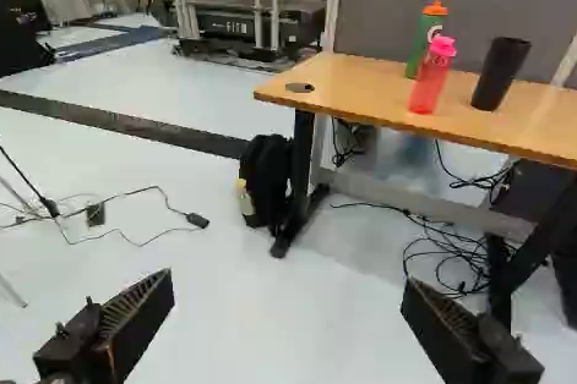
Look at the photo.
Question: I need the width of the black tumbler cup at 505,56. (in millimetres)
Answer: 81 mm.

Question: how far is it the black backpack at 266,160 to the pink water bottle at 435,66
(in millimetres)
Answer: 711 mm.

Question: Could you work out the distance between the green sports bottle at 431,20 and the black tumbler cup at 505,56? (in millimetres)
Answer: 283 mm.

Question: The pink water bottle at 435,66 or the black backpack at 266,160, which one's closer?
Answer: The pink water bottle.

